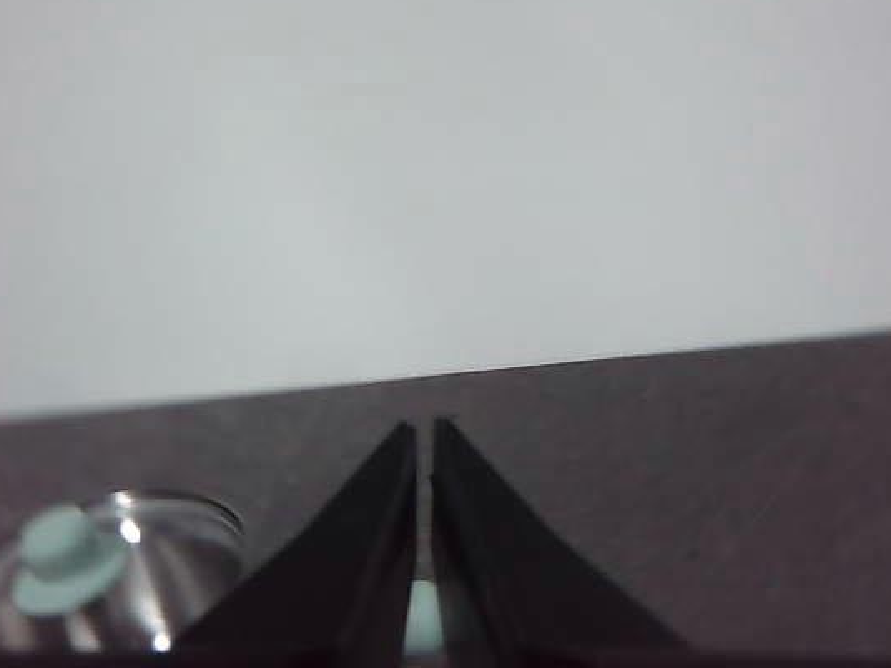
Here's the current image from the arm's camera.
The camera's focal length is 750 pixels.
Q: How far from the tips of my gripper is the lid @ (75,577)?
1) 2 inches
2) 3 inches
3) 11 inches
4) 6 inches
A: 3
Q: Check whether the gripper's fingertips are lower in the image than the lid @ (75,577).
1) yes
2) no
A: 2
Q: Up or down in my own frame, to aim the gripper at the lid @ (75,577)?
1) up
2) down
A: 2
